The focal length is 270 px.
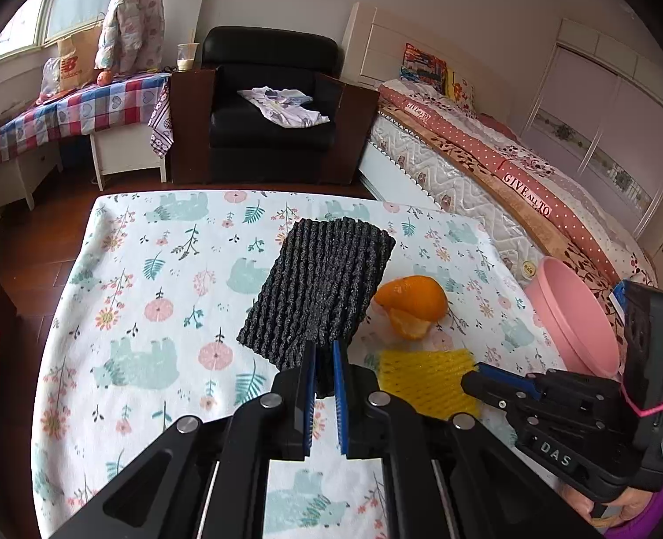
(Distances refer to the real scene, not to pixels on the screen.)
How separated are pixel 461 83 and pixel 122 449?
2376 millimetres

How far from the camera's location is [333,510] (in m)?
0.108

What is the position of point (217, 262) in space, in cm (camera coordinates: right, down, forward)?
(-9.5, -0.6, 21.4)

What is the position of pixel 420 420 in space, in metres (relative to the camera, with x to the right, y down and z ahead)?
(0.026, 0.043, 0.066)

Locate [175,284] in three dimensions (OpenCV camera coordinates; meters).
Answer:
(-0.122, 0.010, 0.188)

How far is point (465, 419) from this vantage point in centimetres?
6.5

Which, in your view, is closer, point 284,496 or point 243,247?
point 284,496

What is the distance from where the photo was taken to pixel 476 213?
74.8cm

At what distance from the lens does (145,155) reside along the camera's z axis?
94.4cm

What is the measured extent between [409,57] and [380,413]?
1999 millimetres

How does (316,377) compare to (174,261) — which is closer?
(316,377)

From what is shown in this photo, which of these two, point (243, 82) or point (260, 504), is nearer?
point (260, 504)

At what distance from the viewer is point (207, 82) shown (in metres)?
0.788

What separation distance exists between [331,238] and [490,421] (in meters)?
0.190

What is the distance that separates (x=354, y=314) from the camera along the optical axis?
12.8 centimetres

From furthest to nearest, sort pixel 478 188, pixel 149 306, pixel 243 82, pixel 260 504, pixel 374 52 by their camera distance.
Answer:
pixel 374 52
pixel 243 82
pixel 478 188
pixel 149 306
pixel 260 504

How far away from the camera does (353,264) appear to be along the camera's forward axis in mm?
138

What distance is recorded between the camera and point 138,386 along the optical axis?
127 millimetres

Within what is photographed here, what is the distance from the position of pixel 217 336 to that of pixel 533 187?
82.9cm

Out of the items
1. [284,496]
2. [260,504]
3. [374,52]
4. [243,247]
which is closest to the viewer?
[260,504]

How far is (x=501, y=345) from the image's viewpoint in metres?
0.229

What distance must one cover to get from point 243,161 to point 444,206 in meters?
0.838

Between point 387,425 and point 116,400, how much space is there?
0.161 meters
